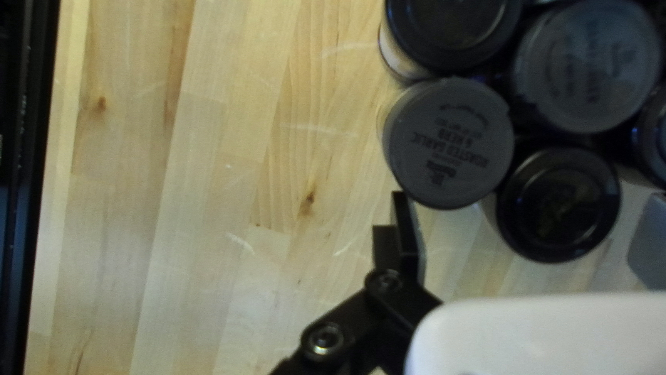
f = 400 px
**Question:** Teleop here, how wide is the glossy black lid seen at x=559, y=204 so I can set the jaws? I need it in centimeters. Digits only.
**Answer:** 4.4

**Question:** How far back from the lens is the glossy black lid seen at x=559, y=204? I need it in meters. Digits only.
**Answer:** 0.143

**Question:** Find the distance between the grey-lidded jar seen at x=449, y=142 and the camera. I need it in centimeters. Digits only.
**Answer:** 13.2

